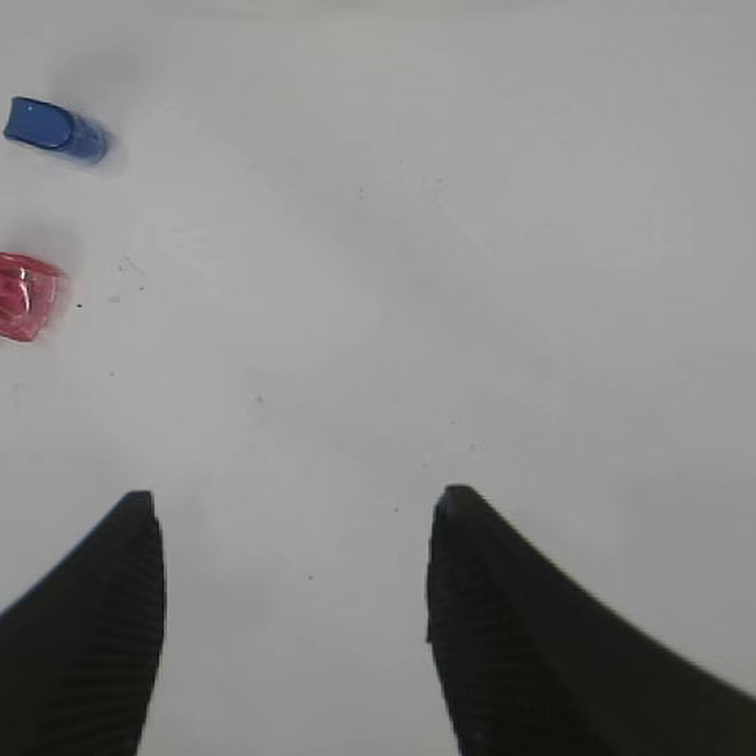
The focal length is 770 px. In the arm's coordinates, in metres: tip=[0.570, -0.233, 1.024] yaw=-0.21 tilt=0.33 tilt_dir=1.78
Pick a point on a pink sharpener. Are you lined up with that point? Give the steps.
Pink sharpener: at (13, 295)
Spot straight below the gripper: (353, 341)
Offset right in the image ≈ -0.153 m
Offset up in the image ≈ 0.021 m
Image right, in the arm's axes = (cos(yaw), sin(yaw)) = (cos(-0.21), sin(-0.21)) = (0.978, -0.208)
Image up, in the arm's axes = (-sin(yaw), cos(yaw)) = (0.208, 0.978)
Move = offset right · image right + offset up · image up = -0.153 · (0.978, -0.208) + 0.021 · (0.208, 0.978) = (-0.145, 0.052) m
Goal = tip + move = (0.570, -0.233) + (-0.145, 0.052) = (0.425, -0.181) m
Distance to move = √((-0.145)² + 0.052²) = 0.154 m
Lined up (within 0.02 m)? 0.154 ≥ 0.02, so no
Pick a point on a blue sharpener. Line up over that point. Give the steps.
Blue sharpener: at (57, 129)
Spot straight below the gripper: (353, 341)
Offset right in the image ≈ -0.122 m
Offset up in the image ≈ 0.091 m
Image right, in the arm's axes = (cos(yaw), sin(yaw)) = (cos(-0.21), sin(-0.21)) = (0.978, -0.208)
Image up, in the arm's axes = (-sin(yaw), cos(yaw)) = (0.208, 0.978)
Move = offset right · image right + offset up · image up = -0.122 · (0.978, -0.208) + 0.091 · (0.208, 0.978) = (-0.100, 0.114) m
Goal = tip + move = (0.570, -0.233) + (-0.100, 0.114) = (0.470, -0.119) m
Distance to move = √((-0.100)² + 0.114²) = 0.152 m
Lined up to begin with (within 0.02 m)? 0.152 ≥ 0.02, so no
